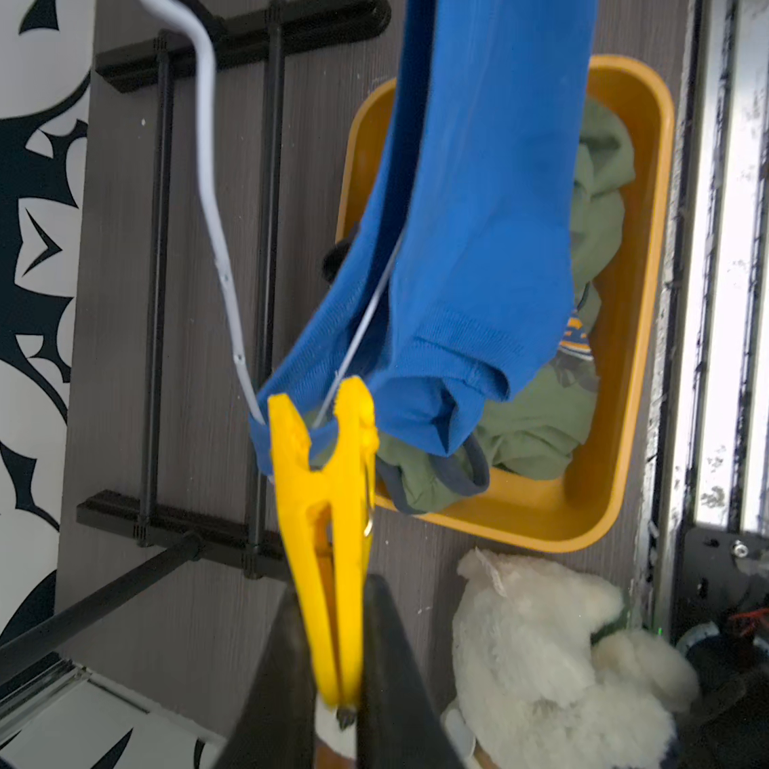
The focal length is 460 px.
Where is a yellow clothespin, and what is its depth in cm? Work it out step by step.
Pixel: (327, 499)
Opposite edges: (284, 546), (370, 541)
Size in the image = √((370 - 284)² + (546 - 541)²) = 86 px
Actual size ≈ 1.6 cm
Distance = focal length × actual size / size in the image = 460 × 1.6 / 86 = 8.6 cm
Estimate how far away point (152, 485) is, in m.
0.560
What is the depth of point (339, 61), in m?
0.494
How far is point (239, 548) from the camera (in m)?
0.495
